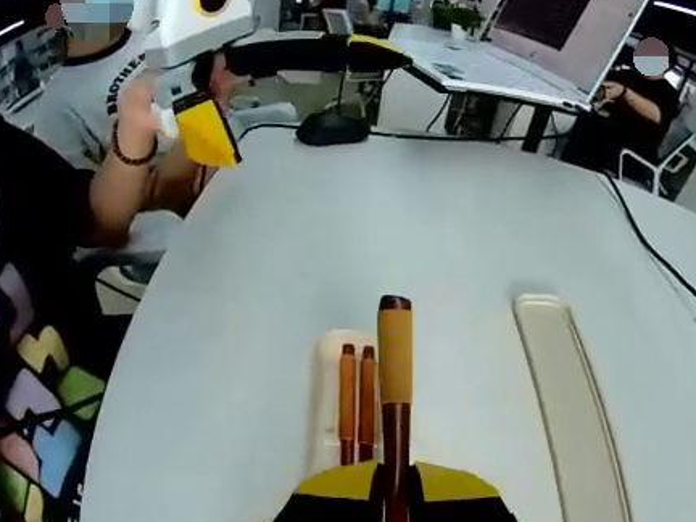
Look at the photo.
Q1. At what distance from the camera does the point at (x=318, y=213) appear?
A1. 12.8 in

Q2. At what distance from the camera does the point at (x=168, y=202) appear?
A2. 21.7 in

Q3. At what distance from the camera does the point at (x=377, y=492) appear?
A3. 3.3 in

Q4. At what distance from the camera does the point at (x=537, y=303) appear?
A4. 9.9 in

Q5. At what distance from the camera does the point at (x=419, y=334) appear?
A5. 9.0 in

